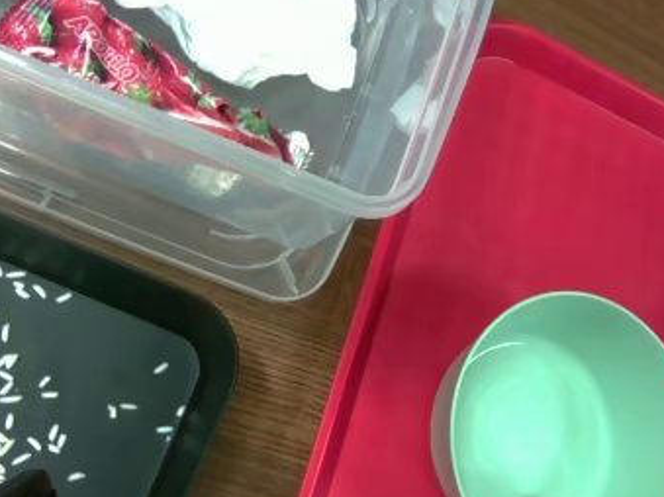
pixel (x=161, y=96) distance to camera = 28 cm
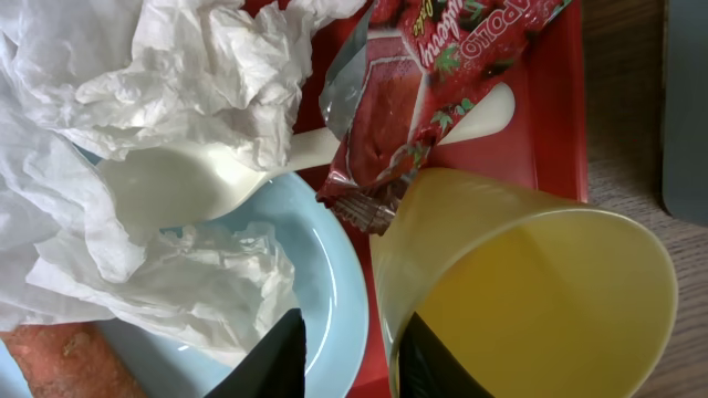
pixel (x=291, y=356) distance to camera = 8 cm
